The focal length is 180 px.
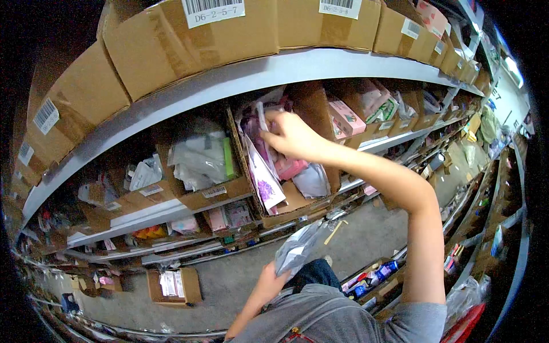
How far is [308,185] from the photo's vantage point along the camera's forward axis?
0.368 meters

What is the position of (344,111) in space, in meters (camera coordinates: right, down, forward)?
(0.187, -0.169, 0.397)

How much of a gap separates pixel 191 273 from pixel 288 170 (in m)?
1.255

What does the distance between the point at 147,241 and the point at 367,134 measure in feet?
2.946

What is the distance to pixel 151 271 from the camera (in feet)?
3.272

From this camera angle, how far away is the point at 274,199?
0.859 ft

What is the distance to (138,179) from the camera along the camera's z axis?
0.324 m

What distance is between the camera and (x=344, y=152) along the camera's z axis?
230 mm

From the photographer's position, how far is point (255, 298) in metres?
0.288

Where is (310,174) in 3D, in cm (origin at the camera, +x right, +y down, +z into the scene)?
(8.7, -0.9, 37.7)

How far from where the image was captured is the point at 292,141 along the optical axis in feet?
0.783

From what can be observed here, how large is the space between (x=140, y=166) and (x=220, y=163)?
0.637 ft

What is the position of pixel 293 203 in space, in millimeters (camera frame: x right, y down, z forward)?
(50, 54, 376)

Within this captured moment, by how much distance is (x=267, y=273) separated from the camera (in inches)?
11.93

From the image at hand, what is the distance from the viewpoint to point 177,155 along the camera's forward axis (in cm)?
32.7
